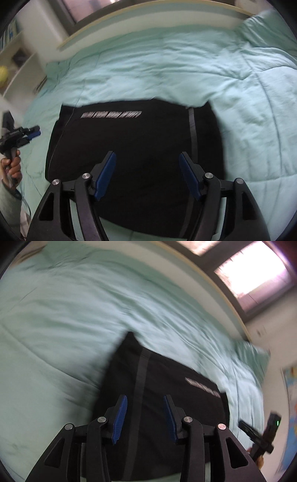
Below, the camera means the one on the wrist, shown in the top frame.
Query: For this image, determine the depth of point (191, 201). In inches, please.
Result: 6.2 in
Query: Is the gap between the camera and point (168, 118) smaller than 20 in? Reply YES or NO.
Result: YES
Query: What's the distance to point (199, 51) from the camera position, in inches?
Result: 14.1 in
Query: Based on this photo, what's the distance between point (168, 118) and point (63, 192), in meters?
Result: 0.242 m
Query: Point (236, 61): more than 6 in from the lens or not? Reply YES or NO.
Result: YES
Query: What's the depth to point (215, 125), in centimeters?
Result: 23.1 cm
